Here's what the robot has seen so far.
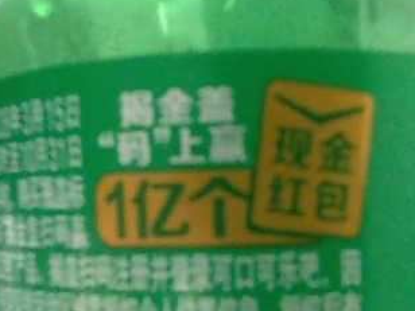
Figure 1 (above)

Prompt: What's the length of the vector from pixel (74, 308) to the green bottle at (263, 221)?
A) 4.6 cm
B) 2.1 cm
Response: B)

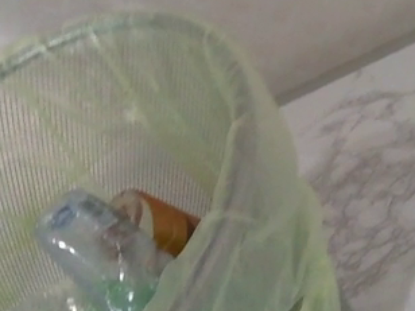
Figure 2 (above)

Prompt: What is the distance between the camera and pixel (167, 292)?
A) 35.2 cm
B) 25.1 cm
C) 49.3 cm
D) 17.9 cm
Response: D)

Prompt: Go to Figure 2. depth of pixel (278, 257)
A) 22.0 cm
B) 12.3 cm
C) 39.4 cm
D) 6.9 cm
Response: A)

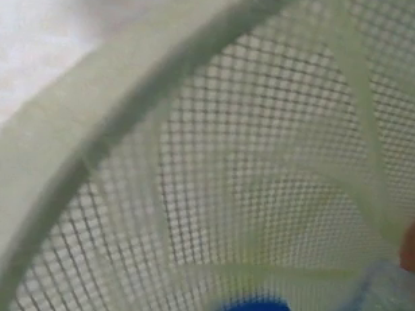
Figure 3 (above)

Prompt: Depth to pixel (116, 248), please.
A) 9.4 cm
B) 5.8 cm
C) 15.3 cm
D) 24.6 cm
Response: C)

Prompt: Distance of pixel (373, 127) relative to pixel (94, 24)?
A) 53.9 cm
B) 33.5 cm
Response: B)

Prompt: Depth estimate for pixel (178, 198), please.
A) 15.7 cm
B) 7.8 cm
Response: A)

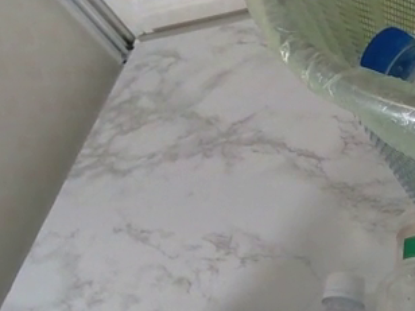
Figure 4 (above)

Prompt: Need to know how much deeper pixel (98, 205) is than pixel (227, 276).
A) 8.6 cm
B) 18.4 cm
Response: B)

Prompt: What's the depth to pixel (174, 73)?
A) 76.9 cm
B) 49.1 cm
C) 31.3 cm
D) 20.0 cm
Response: A)

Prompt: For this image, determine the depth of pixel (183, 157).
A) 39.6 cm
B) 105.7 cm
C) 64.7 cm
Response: C)

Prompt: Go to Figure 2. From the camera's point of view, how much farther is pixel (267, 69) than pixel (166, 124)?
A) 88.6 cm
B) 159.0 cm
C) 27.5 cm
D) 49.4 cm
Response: C)

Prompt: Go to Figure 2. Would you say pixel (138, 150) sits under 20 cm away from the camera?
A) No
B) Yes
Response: A)

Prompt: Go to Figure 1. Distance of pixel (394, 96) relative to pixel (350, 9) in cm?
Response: 1.0 cm

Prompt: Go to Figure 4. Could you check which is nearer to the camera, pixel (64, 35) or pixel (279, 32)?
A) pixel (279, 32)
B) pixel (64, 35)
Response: A)

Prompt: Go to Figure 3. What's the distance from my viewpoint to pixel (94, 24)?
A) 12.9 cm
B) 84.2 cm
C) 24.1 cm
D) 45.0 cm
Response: D)

